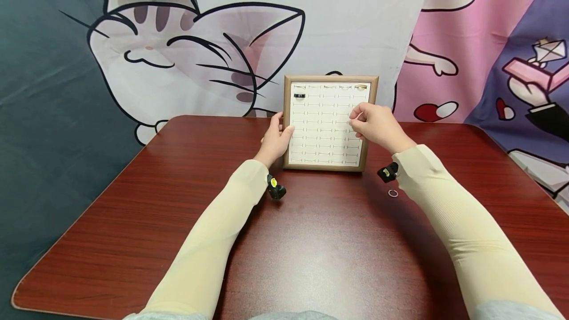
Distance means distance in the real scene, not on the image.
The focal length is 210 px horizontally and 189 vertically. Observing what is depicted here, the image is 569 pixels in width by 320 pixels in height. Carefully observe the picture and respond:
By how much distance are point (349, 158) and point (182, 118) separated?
57.8 centimetres

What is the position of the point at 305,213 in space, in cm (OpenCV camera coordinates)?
(4.2, 12.3, 43.4)

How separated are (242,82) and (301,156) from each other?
31.5 cm

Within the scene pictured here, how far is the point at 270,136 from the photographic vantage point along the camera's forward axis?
44.1 centimetres

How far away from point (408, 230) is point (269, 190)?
0.934 feet

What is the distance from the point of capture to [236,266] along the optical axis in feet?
1.19

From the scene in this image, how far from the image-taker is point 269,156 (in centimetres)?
42.3

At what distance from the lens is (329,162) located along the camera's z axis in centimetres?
49.8

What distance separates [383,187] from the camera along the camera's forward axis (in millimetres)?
482

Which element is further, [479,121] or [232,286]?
[479,121]

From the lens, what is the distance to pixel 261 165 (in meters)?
0.40

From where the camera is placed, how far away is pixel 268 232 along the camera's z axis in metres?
0.41

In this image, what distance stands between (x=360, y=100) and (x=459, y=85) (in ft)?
1.15

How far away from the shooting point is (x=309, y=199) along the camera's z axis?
463 mm

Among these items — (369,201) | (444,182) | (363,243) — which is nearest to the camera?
(444,182)

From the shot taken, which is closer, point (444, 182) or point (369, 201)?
point (444, 182)

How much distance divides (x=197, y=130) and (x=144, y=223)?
344 mm

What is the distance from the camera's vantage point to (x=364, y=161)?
487mm

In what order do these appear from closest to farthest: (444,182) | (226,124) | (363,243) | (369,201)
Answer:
1. (444,182)
2. (363,243)
3. (369,201)
4. (226,124)

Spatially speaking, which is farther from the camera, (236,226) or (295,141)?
(295,141)

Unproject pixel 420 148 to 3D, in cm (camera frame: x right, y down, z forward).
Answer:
(20.6, -2.1, 31.6)

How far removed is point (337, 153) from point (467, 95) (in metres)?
0.44

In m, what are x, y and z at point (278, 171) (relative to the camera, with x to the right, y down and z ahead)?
(-0.018, 0.031, 0.527)
